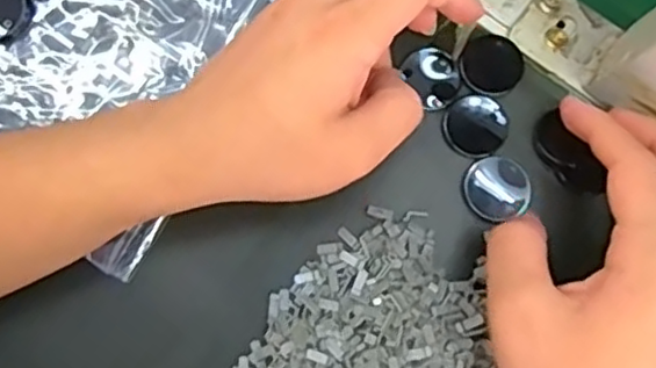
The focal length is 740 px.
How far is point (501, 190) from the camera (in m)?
0.342
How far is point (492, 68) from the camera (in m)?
0.356
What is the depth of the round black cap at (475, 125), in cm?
35.4
